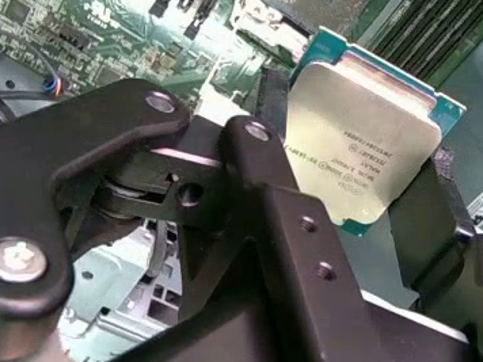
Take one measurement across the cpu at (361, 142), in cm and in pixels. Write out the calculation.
True size ≈ 4.2 cm
Endpoints: (287, 99), (416, 174)
Apparent size = √((416 - 287)² + (174 - 99)²) = 149 px
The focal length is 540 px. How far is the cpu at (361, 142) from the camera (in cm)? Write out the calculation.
Depth = focal length × true size / apparent size = 540 × 4.2 / 149 = 15.2 cm
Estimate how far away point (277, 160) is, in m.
0.10
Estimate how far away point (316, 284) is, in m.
0.07
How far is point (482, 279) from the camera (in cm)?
10.5
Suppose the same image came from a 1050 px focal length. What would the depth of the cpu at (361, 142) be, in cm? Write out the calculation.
Depth = focal length × true size / apparent size = 1050 × 4.2 / 149 = 29.6 cm
